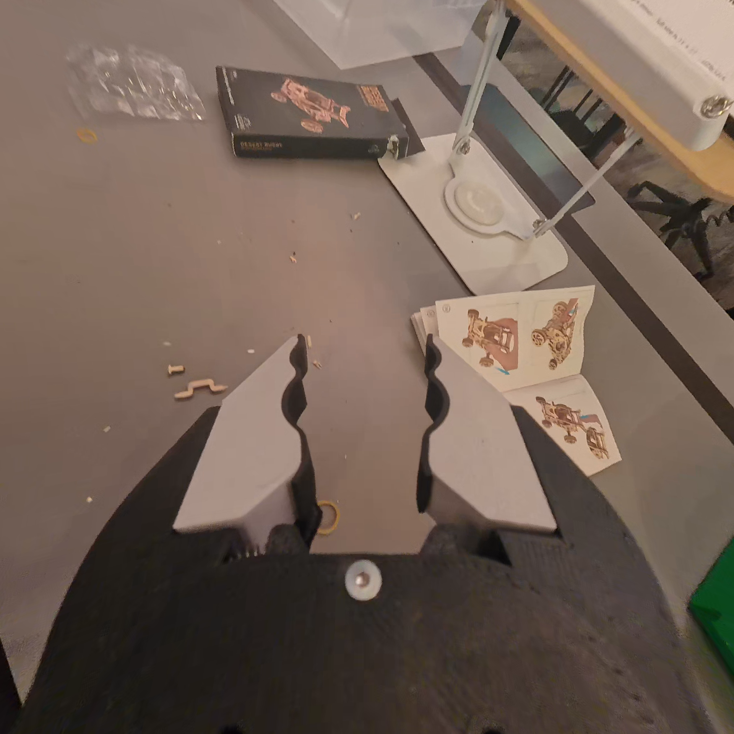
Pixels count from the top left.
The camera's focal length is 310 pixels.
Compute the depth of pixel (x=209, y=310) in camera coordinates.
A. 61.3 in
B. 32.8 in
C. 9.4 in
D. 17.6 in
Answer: C.
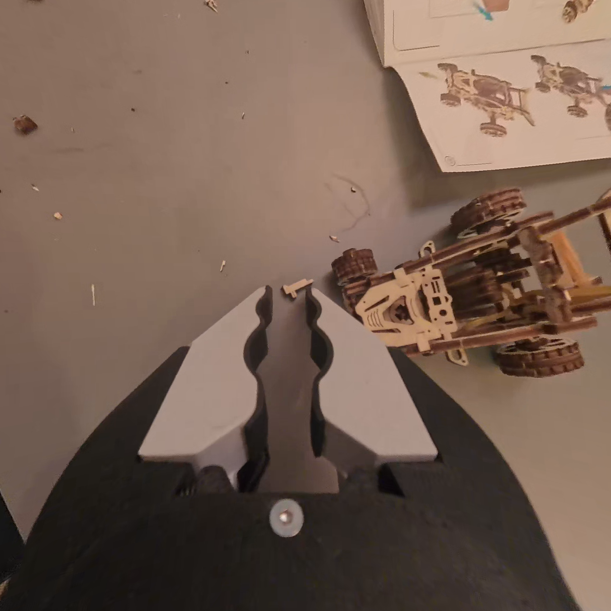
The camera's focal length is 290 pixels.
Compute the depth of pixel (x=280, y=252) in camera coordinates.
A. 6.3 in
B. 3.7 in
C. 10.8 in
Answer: A.
